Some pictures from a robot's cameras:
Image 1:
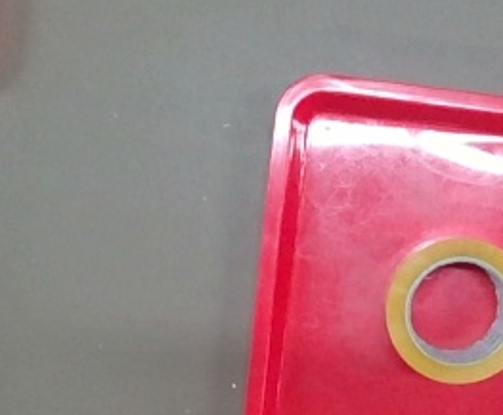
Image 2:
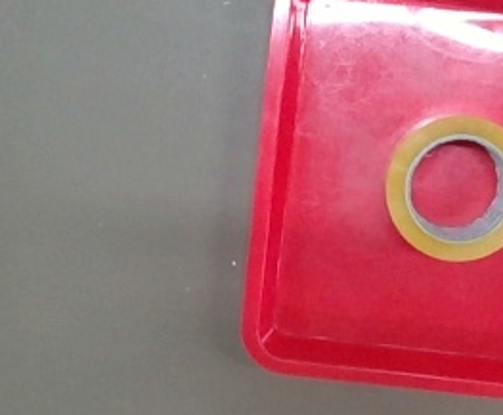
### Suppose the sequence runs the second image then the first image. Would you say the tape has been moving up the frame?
No.

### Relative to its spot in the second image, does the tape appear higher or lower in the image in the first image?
Lower.

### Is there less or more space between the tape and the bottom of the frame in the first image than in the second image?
Less.

